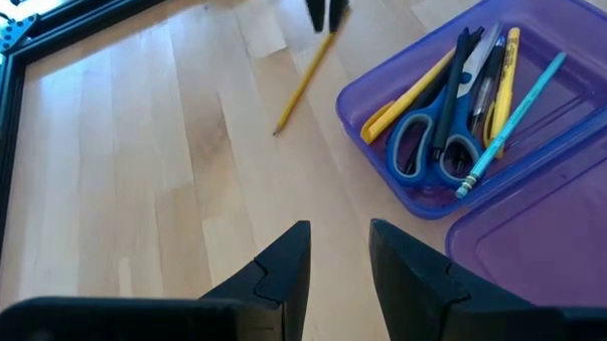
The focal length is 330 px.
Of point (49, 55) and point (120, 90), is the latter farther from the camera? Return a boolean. false
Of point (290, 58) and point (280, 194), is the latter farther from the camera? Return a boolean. false
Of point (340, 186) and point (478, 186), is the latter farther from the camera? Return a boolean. false
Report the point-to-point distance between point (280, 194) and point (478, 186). 169 millimetres
